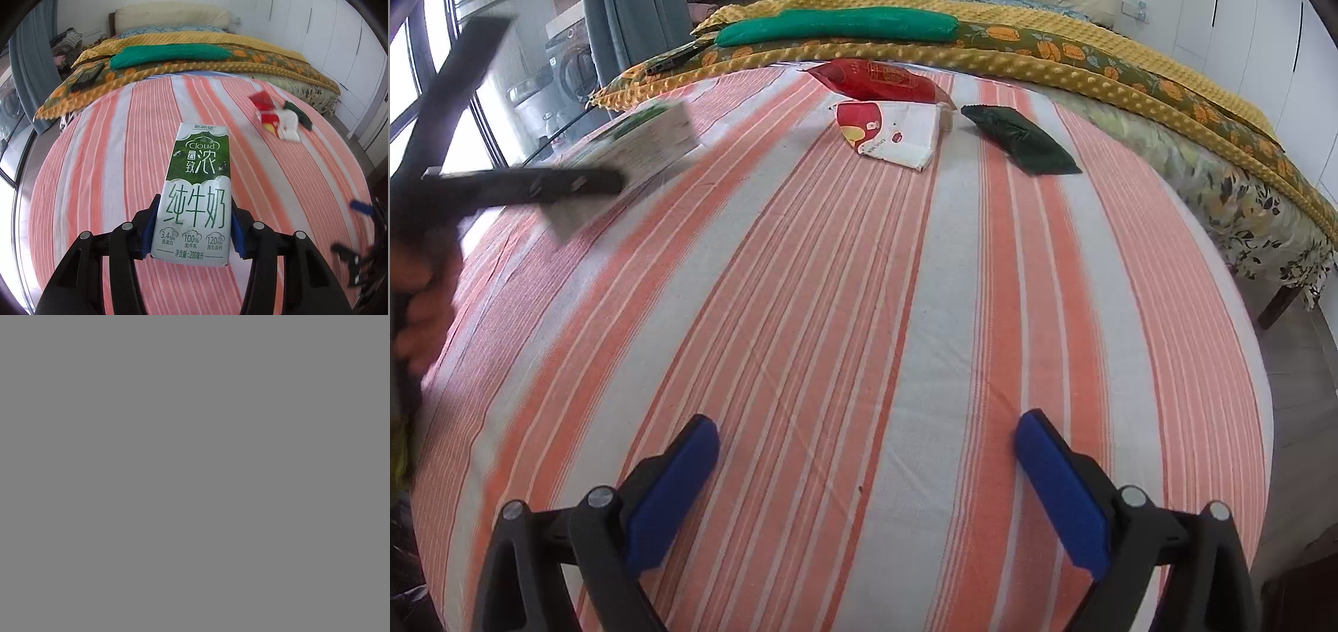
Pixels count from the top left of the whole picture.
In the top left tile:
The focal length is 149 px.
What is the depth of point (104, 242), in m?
0.07
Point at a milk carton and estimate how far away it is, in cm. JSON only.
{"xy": [197, 194], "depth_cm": 9.7}
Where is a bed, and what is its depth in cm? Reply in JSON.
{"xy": [258, 57], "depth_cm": 41.5}
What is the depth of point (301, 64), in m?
0.75
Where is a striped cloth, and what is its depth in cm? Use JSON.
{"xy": [101, 155], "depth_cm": 17.1}
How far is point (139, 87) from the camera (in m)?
0.28
